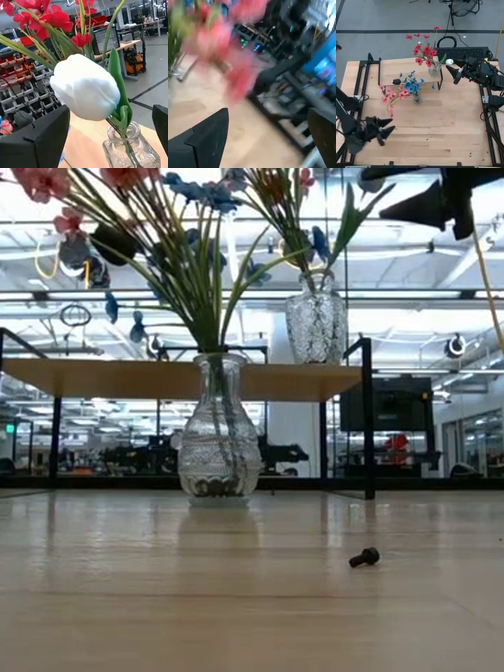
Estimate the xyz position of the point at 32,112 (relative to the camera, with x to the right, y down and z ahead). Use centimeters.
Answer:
(-74.4, 41.0, 225.2)

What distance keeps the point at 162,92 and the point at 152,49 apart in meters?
2.986

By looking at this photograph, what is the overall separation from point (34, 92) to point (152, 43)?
4.508 m

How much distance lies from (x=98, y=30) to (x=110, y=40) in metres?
0.282

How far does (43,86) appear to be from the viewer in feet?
7.484

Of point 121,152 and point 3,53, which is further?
point 3,53

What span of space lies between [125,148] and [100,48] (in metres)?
2.379

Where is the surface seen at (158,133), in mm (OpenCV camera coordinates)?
(48, 32, 94)

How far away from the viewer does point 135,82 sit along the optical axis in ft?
9.502

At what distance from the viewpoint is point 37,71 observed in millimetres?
2187

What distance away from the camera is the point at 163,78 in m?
2.708

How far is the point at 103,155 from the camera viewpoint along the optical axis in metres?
0.335

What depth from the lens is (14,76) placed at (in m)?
2.141

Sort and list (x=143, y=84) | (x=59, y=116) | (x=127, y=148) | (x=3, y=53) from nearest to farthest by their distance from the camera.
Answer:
(x=59, y=116) → (x=127, y=148) → (x=3, y=53) → (x=143, y=84)

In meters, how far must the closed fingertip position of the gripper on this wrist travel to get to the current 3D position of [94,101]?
0.014

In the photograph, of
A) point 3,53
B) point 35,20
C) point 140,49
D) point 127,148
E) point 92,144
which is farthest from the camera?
point 140,49

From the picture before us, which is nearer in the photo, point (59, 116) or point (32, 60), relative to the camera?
point (59, 116)

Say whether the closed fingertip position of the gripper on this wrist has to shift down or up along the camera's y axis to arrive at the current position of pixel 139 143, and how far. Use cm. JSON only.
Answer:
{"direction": "down", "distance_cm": 6.2}

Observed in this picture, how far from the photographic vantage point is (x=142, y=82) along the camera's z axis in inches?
109.62

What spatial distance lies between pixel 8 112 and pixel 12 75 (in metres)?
0.515

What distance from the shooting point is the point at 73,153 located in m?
0.366

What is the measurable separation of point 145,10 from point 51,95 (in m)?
4.164

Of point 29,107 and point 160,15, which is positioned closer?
point 29,107

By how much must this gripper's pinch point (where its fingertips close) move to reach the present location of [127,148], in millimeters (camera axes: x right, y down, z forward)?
(39, 66, 88)

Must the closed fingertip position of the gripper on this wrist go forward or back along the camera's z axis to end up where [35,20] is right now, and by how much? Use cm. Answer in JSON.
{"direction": "forward", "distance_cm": 6.7}

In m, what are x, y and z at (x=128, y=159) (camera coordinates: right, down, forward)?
(0.059, 0.100, 0.195)

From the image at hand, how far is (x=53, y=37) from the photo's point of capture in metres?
0.181
